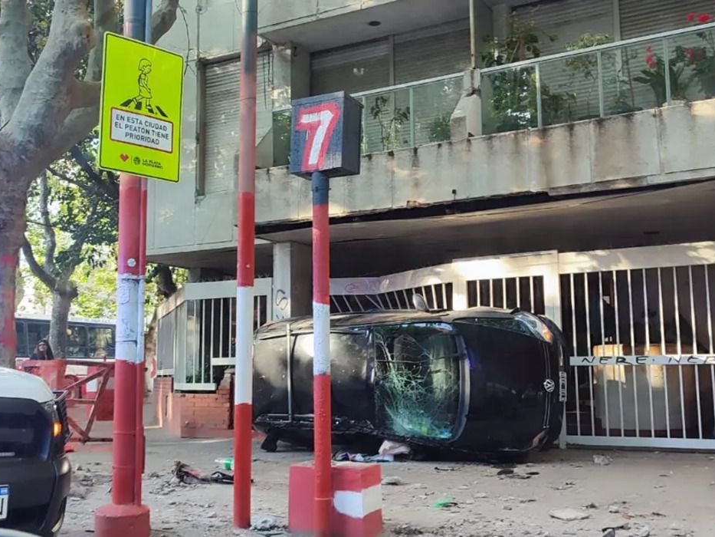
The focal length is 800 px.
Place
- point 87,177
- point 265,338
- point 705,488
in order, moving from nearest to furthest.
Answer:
point 705,488 → point 265,338 → point 87,177

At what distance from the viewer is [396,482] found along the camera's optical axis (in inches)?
296

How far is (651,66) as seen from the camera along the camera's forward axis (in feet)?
30.5

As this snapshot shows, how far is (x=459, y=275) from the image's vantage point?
35.4ft

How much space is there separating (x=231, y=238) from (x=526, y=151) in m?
4.94

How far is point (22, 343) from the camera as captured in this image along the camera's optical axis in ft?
77.0

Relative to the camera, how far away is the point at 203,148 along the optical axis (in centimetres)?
1344

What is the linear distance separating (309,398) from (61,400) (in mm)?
5021

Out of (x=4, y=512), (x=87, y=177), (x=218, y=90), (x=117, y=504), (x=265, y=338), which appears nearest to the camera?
(x=4, y=512)

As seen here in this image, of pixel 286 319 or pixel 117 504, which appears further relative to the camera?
pixel 286 319

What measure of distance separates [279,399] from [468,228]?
150 inches

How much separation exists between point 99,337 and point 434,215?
20.3m

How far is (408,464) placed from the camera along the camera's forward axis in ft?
28.5

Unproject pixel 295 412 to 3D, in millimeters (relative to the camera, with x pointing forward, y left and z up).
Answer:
(9525, 746, -1719)

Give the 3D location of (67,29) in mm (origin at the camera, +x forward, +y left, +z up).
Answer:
(7645, 2820, 2316)

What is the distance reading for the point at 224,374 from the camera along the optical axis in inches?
528

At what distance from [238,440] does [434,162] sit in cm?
564

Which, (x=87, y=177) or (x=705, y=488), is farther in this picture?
(x=87, y=177)

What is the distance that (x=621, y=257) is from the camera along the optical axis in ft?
32.4

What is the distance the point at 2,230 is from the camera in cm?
728

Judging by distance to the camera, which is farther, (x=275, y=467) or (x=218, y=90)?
(x=218, y=90)

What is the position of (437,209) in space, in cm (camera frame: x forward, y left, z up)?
(1041, -103, 76)

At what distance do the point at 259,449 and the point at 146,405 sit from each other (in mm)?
10438
